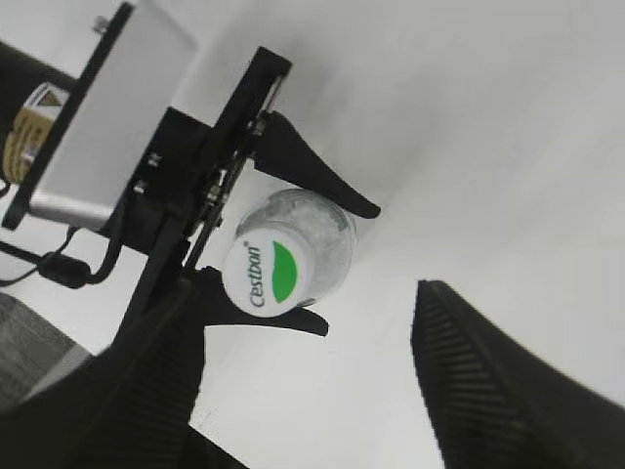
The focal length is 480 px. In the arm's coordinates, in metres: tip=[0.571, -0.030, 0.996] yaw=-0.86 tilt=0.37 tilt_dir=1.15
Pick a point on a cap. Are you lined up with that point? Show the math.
Cap: pixel (270, 273)
Going straight down, the gripper lands at: (343, 246)
Gap right in the image ~ -0.019 m
Gap up in the image ~ 0.002 m
Image right, in the arm's axes = (cos(yaw), sin(yaw)) = (cos(-0.86), sin(-0.86)) = (0.652, -0.758)
Image up, in the arm's axes = (-sin(yaw), cos(yaw)) = (0.758, 0.652)
Move = gap right * image right + gap up * image up = -0.019 * (0.652, -0.758) + 0.002 * (0.758, 0.652) = (-0.011, 0.016) m
Goal = tip + move = (0.571, -0.030) + (-0.011, 0.016) = (0.560, -0.014) m
Length of the move = sqrt((-0.011)**2 + 0.016**2) = 0.019 m
Lined up (within 0.02 m)? 0.019 < 0.02, so yes
